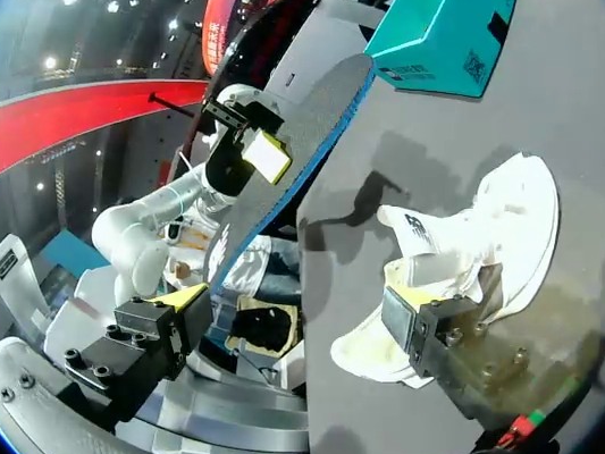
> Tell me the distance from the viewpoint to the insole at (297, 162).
Estimated at 14.7 centimeters.
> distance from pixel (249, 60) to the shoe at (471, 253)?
About 274.2 centimeters, straight-line.
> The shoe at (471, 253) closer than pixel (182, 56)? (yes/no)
Yes.
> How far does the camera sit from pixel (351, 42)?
Around 197.6 centimeters.
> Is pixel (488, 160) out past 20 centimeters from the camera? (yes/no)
Yes.
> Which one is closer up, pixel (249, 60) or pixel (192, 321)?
Pixel (192, 321), I think.
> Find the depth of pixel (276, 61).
Pixel (276, 61) sits about 215.5 centimeters away.
